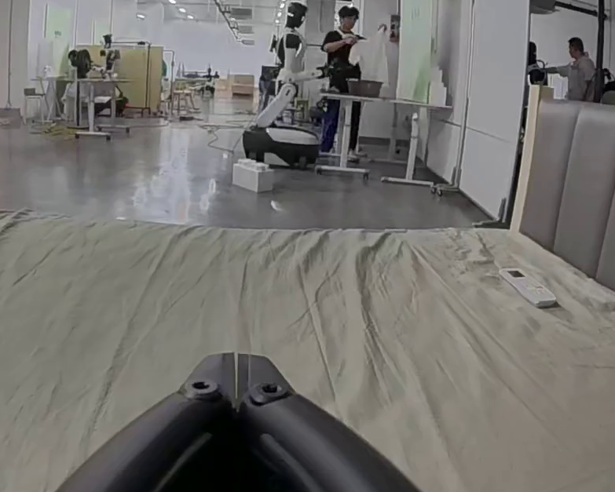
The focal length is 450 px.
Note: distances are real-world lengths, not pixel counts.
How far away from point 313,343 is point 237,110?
6.399 meters

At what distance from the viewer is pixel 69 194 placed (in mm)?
2907

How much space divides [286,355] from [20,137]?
18.485 ft

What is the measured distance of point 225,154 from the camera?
4.562 meters

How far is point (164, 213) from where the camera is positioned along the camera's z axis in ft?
8.909

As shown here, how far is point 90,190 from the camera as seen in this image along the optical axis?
9.958ft

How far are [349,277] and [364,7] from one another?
5526mm

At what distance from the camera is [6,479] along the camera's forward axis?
302 millimetres

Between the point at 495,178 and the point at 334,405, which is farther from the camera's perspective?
the point at 495,178

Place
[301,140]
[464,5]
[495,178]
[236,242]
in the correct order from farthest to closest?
[301,140] > [464,5] > [495,178] > [236,242]

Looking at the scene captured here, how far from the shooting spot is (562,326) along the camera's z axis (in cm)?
66.1

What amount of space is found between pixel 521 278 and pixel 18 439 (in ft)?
2.767

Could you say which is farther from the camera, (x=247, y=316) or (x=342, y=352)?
(x=247, y=316)

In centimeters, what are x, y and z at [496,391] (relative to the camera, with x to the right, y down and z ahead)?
(23.7, 18.6, 51.9)

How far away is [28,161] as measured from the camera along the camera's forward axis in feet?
12.055

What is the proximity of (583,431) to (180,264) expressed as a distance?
2.252 feet

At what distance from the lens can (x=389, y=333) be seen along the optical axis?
25.28 inches

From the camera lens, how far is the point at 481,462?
0.409 meters

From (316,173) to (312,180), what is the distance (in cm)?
31.1

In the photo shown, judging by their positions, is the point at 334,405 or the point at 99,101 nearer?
the point at 334,405

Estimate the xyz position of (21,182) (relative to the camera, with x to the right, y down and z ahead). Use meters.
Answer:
(-2.269, -0.444, 3.032)

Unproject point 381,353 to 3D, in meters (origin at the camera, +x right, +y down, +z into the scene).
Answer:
(0.100, 0.145, 0.591)

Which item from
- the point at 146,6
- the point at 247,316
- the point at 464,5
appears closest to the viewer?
the point at 247,316
